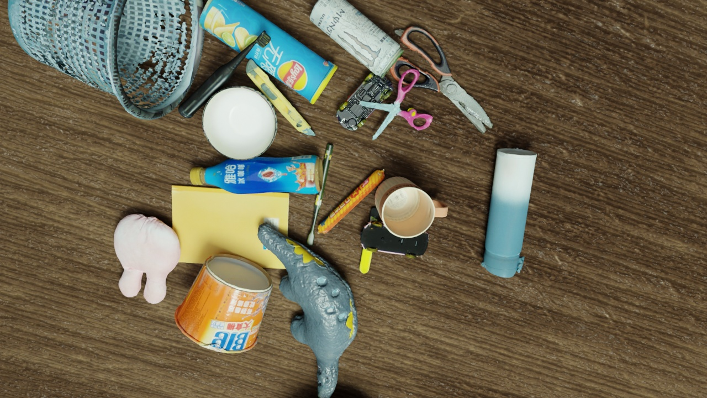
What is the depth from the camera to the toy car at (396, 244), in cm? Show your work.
Opposite edges: (361, 235), (427, 245)
Real size across the view ≈ 11.8 cm
Size in pixels = √((427 − 361)² + (245 − 235)²) = 67 px
Focal length ≈ 510 px
Depth = focal length × real size ÷ size in pixels = 510 × 11.8 ÷ 67 = 89.8 cm
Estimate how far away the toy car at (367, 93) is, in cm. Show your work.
Opposite edges: (386, 77), (342, 126)
Real size across the view ≈ 10.7 cm
Size in pixels = √((386 − 342)² + (126 − 77)²) = 66 px
Depth = focal length × real size ÷ size in pixels = 510 × 10.7 ÷ 66 = 82.7 cm
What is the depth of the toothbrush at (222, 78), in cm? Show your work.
Opposite edges: (180, 114), (266, 33)
Real size across the view ≈ 18.3 cm
Size in pixels = √((266 − 180)² + (114 − 33)²) = 118 px
Depth = focal length × real size ÷ size in pixels = 510 × 18.3 ÷ 118 = 79.1 cm
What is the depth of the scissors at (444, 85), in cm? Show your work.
Opposite edges: (409, 26), (488, 128)
Real size across the view ≈ 21.2 cm
Size in pixels = √((488 − 409)² + (128 − 26)²) = 129 px
Depth = focal length × real size ÷ size in pixels = 510 × 21.2 ÷ 129 = 83.8 cm
